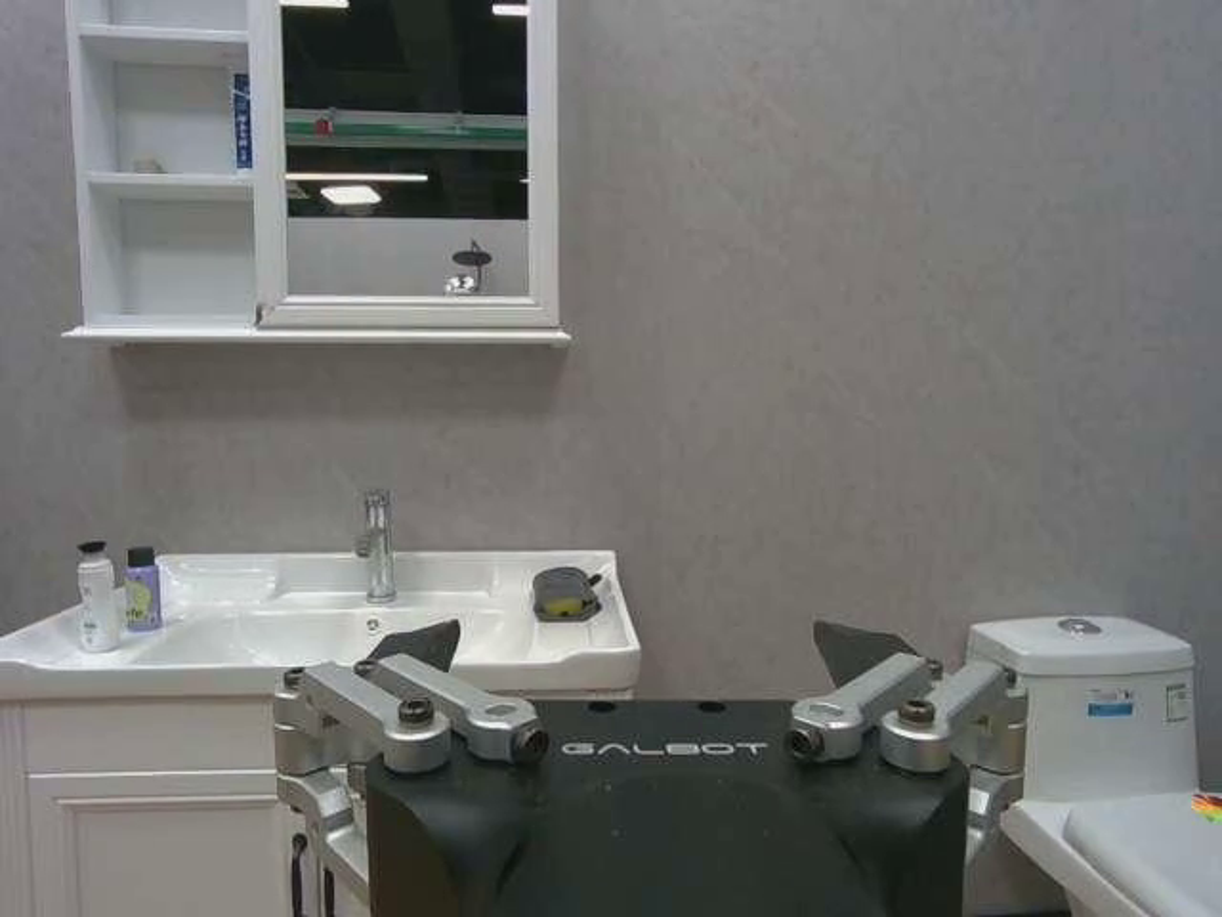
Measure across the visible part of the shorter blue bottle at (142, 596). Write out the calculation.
Real span ≈ 12.5 cm
Opposite edges: (140, 547), (144, 631)
Span in the image = √((144 - 140)² + (631 - 547)²) = 84 px
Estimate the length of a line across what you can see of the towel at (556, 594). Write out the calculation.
Real span ≈ 10.5 cm
Opposite edges: (531, 594), (596, 594)
Span in the image = 596 - 531 = 65 px
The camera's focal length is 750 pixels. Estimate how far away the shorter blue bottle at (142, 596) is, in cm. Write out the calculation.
Depth = focal length × real span / span in the image = 750 × 12.5 / 84 = 111.6 cm
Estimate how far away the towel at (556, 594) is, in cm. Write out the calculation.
Depth = focal length × real span / span in the image = 750 × 10.5 / 65 = 121.2 cm
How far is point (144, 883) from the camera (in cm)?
90.1
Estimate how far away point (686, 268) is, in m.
1.340
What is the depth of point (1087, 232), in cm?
138.0
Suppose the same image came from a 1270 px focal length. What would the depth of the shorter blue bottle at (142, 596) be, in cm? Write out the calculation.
Depth = focal length × real span / span in the image = 1270 × 12.5 / 84 = 189.0 cm
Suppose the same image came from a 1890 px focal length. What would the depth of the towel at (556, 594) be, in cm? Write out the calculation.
Depth = focal length × real span / span in the image = 1890 × 10.5 / 65 = 305.3 cm
